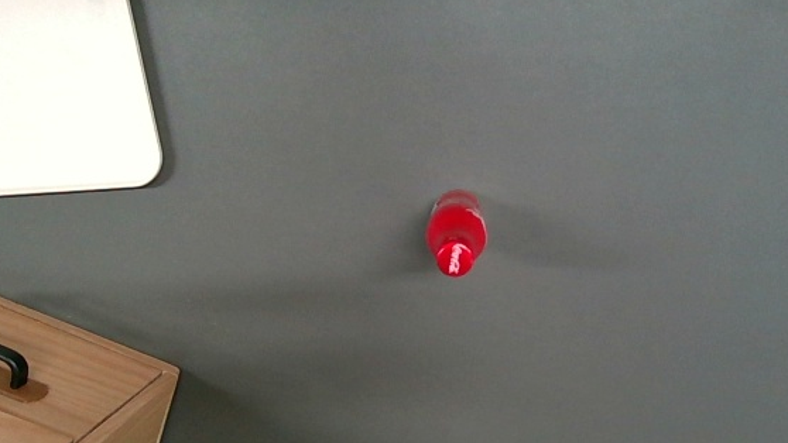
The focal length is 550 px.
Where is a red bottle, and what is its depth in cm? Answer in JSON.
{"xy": [455, 236], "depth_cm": 41.0}
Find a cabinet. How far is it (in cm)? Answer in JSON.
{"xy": [67, 440], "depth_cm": 48.4}
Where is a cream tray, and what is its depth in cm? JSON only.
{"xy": [52, 88], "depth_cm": 55.2}
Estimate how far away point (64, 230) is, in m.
0.60
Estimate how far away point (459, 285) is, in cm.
59.8
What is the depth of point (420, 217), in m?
0.58
